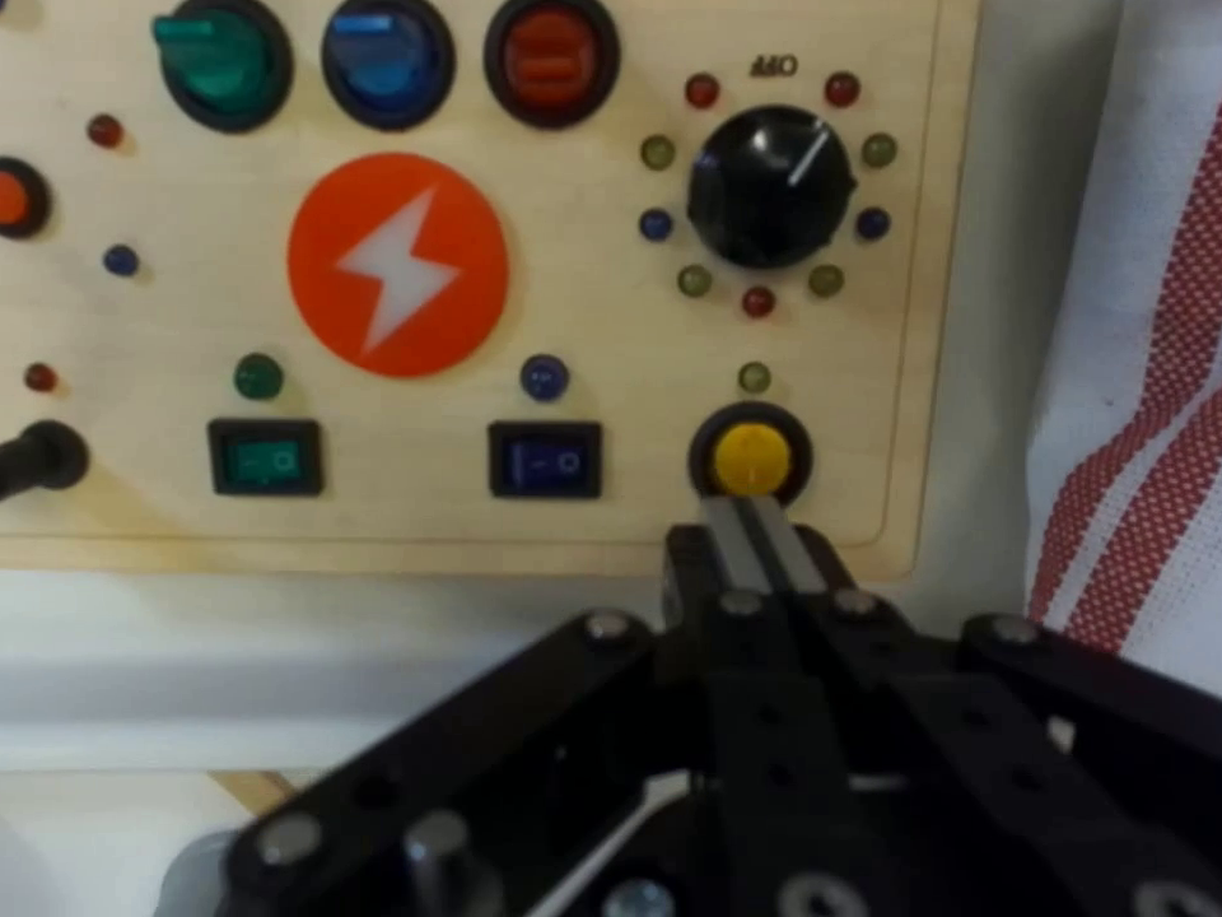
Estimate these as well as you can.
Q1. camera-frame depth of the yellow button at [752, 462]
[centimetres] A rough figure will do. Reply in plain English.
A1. In this image, the depth of the yellow button at [752, 462] is roughly 17 cm.

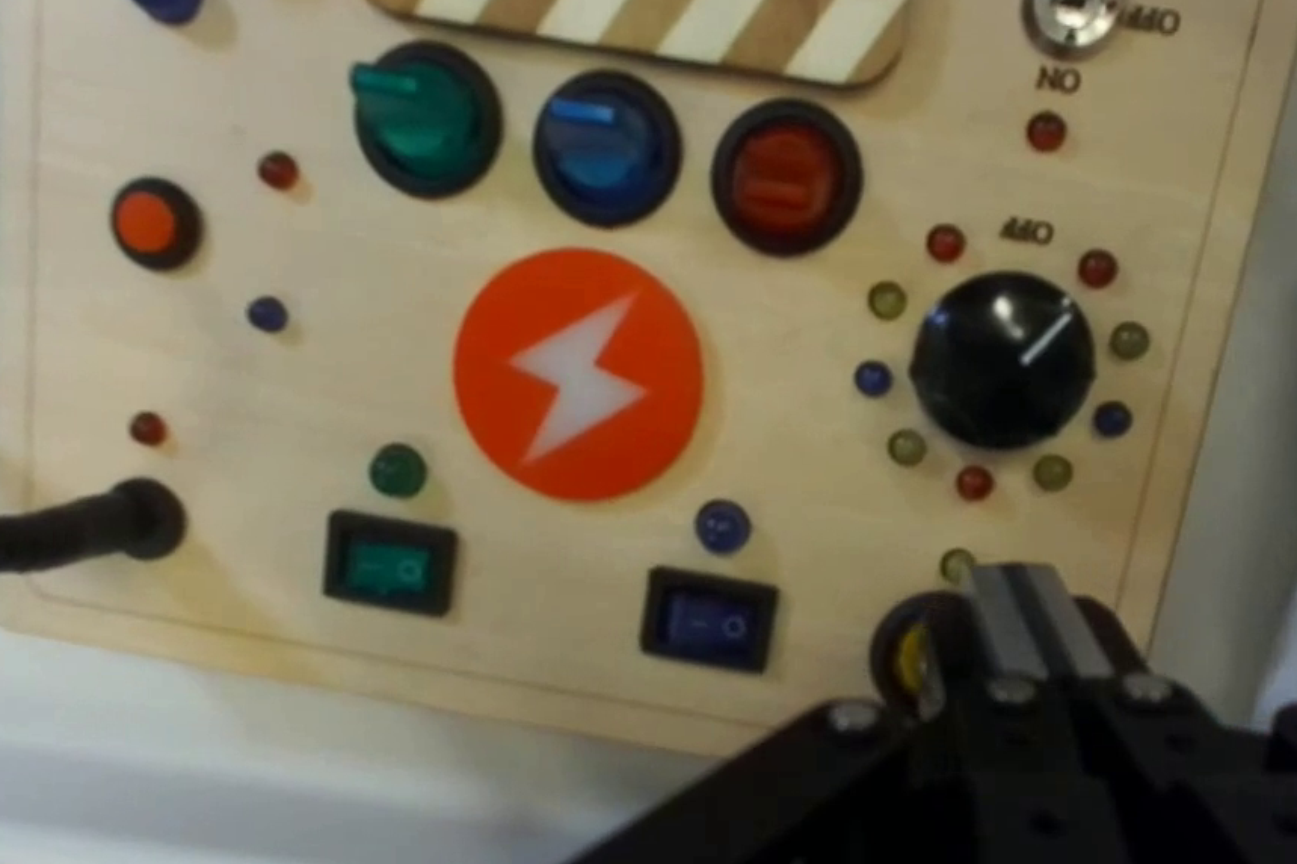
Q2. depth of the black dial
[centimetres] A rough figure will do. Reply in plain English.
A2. In this image, the depth of the black dial is roughly 16 cm.

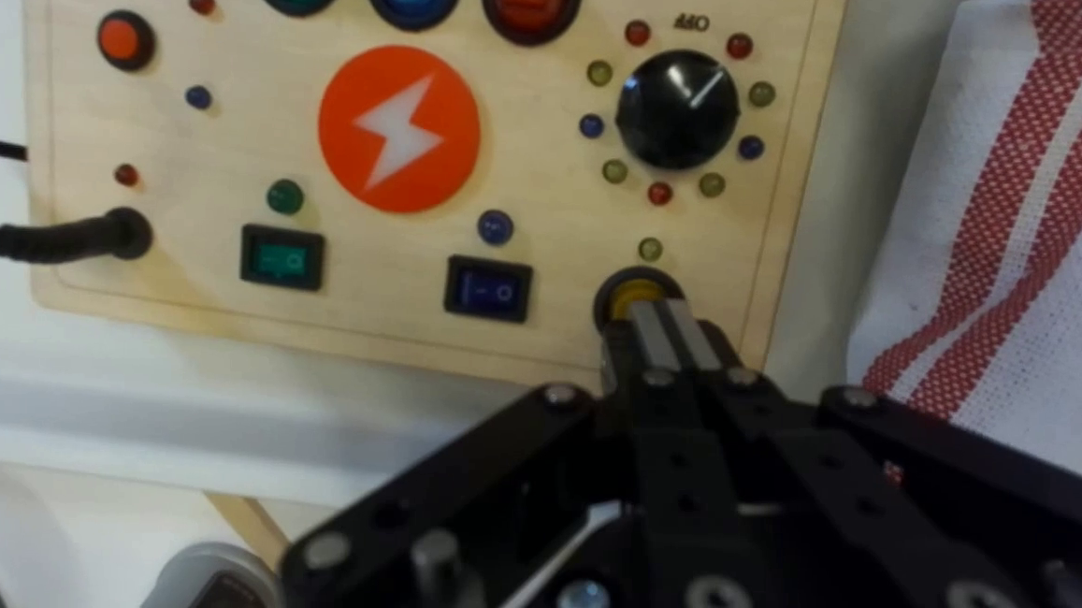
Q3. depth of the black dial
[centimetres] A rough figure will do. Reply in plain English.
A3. In this image, the depth of the black dial is roughly 15 cm.

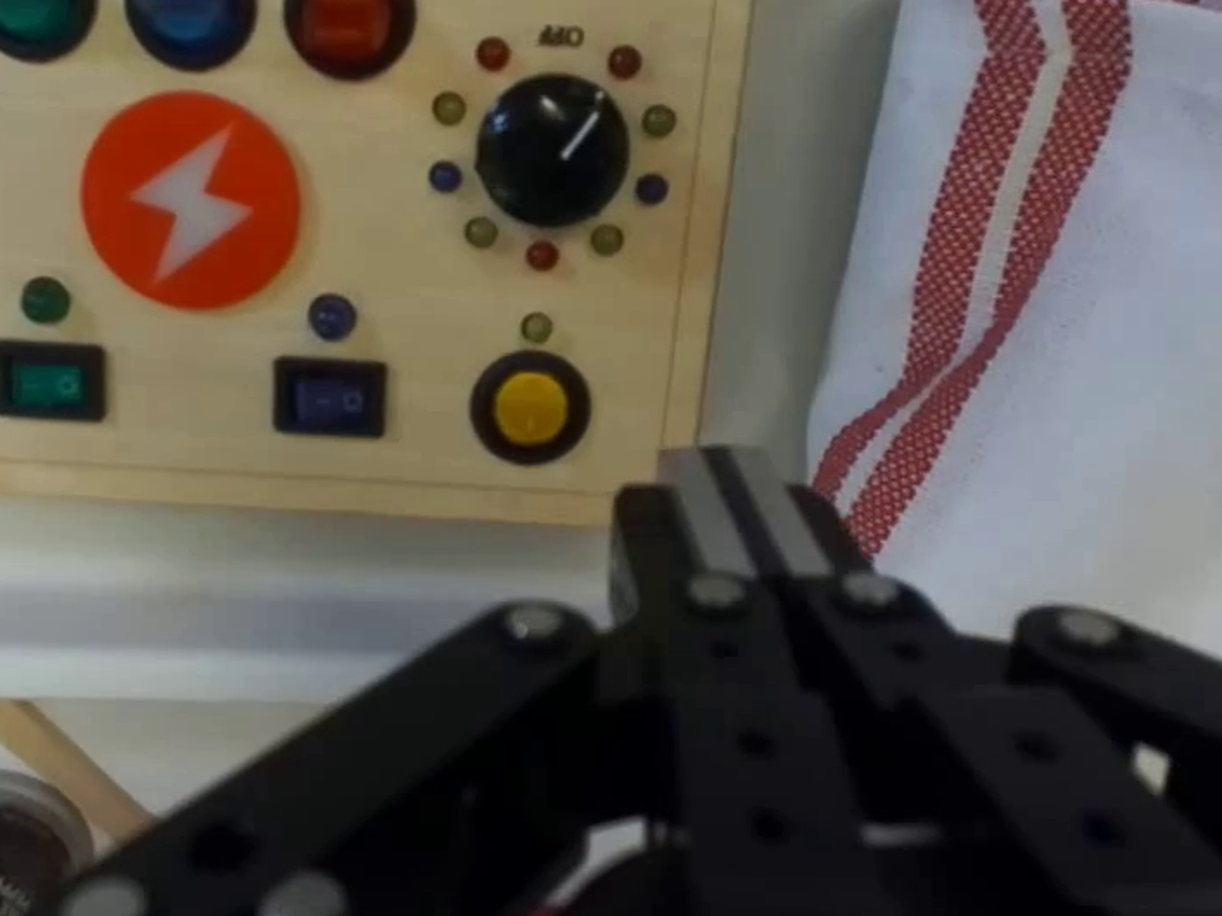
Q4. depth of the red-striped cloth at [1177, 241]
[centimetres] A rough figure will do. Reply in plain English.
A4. In this image, the depth of the red-striped cloth at [1177, 241] is roughly 20 cm.

